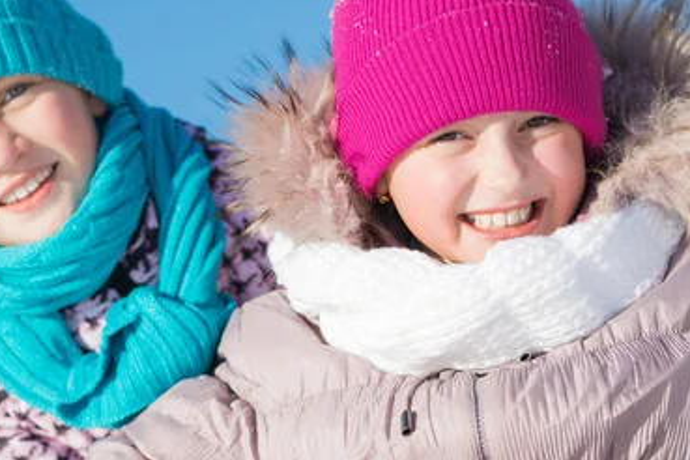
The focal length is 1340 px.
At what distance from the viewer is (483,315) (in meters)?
2.13

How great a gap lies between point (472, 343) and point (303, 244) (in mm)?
384

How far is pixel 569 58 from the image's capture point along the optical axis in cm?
228

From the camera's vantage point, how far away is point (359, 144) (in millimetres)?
2342

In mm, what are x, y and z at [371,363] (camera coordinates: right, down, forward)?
(44, 223, 2247)

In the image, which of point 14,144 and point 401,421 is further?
point 14,144

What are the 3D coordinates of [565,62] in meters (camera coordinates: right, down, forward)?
(0.37, -0.28, 2.27)

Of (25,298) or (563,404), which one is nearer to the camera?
(563,404)

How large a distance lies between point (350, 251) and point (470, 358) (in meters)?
0.29

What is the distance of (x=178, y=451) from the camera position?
226cm

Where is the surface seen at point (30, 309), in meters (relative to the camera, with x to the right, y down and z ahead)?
(-0.62, 0.16, 2.66)

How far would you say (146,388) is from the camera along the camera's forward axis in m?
2.54

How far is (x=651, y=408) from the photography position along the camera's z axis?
209 cm

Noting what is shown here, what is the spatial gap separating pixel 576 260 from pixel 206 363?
79 centimetres

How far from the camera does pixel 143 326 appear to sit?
8.47 ft

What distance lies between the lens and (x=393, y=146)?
2.28m

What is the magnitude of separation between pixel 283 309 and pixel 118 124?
603 mm

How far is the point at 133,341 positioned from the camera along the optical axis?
8.44 ft

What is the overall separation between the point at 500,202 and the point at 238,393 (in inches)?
22.6

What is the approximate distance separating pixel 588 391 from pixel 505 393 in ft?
0.42
